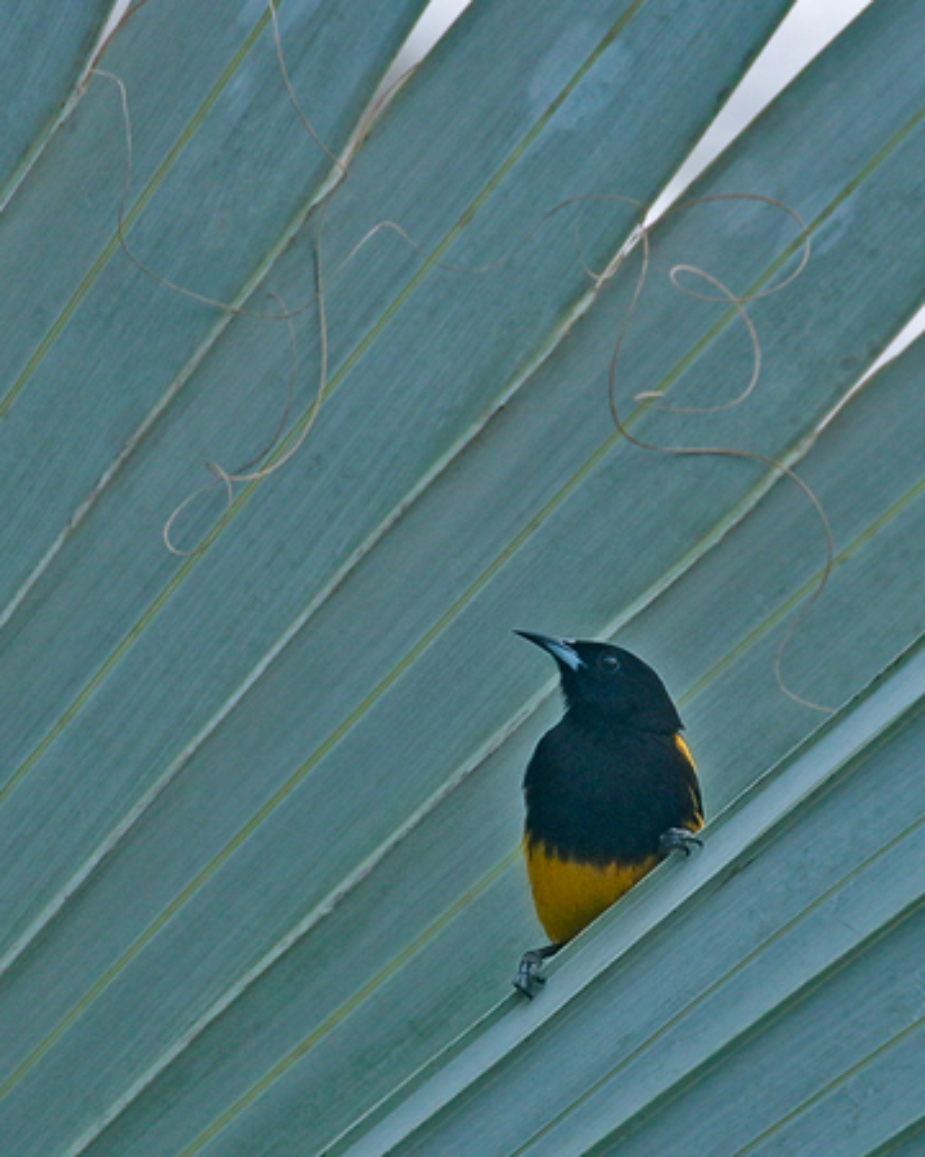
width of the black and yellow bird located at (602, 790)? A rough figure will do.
50 mm

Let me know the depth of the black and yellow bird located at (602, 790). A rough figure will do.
562 mm

